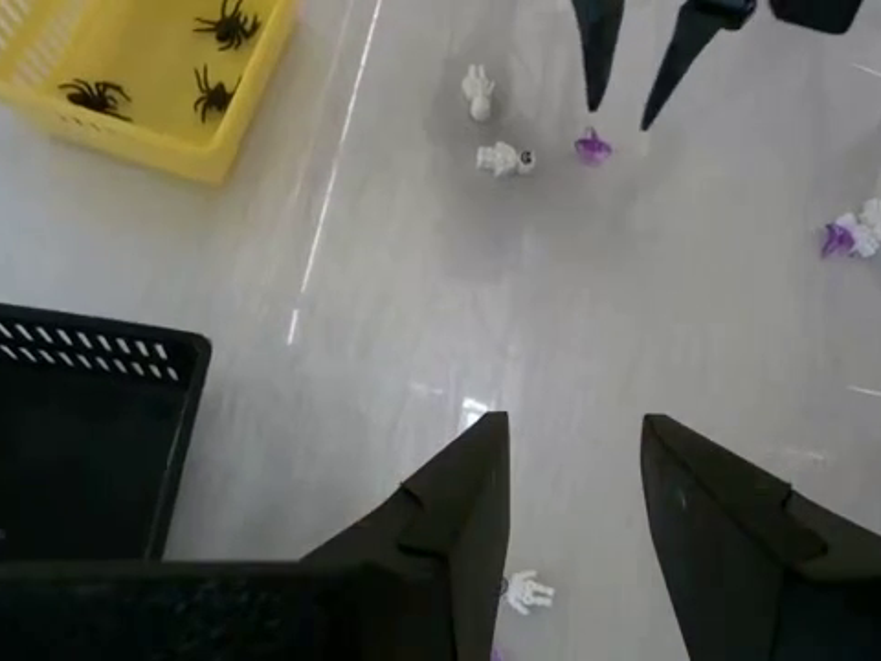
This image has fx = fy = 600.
The little white skeleton located at x=501, y=158 doesn't move. Which way, right or left, does the black basket located at x=65, y=388 need to travel in the image to reach it?
=> Right
in this photo, which way does the black basket located at x=65, y=388 have to slide to end up at the black spider located at x=232, y=28: right or left?
=> Right
i want the black spider located at x=232, y=28 where the yellow basket located at x=15, y=46 is. how far left/right, up/down and forward/back in camera terms? I need it in centimetres.
=> 6.9 centimetres to the left / 3.8 centimetres down / 5.8 centimetres back
